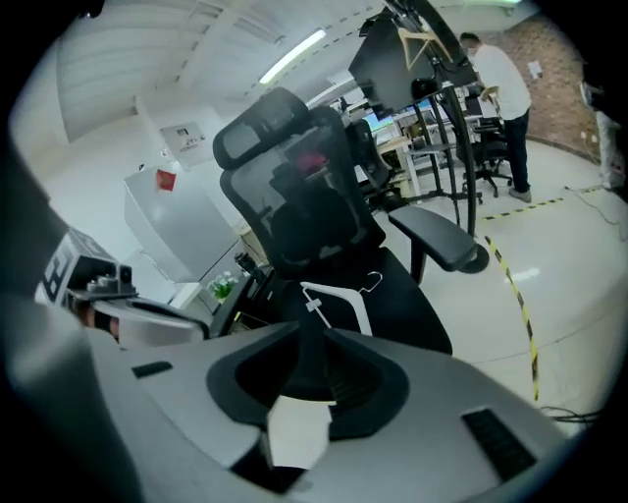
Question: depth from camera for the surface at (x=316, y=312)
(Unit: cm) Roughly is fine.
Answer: 46 centimetres.

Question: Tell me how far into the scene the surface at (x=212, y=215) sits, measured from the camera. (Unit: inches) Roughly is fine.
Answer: 41 inches.

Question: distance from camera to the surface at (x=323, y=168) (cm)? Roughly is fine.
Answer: 44 centimetres.

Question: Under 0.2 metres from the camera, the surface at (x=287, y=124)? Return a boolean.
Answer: False

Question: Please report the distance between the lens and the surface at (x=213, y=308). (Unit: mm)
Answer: 982 millimetres.

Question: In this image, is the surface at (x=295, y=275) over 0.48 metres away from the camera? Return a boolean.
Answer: True

